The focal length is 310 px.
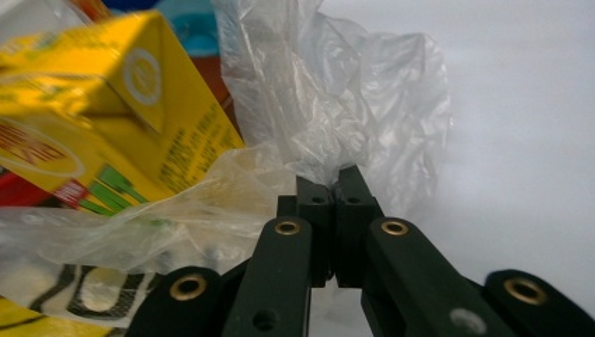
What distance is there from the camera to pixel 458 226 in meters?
0.135

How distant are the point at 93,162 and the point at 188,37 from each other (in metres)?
0.113

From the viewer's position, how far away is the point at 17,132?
8.1 cm

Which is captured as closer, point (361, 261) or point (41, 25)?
point (361, 261)

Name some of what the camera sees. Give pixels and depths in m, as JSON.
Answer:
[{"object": "yellow carton", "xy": [119, 106], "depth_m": 0.078}]

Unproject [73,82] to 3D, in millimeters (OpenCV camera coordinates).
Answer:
(-53, -21, 72)

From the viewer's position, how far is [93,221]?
4.80 inches

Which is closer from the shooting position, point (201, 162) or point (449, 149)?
point (201, 162)

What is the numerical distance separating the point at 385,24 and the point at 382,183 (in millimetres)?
156

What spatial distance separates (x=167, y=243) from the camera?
0.100m

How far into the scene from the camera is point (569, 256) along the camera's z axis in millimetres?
118

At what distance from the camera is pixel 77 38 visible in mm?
84

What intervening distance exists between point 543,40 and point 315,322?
0.210 meters

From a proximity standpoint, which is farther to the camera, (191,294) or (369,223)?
(369,223)

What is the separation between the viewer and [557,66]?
0.171 m

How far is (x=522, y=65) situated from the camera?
0.583 ft

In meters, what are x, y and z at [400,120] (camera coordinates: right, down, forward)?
(0.056, -0.026, 0.163)

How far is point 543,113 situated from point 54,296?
0.237 m
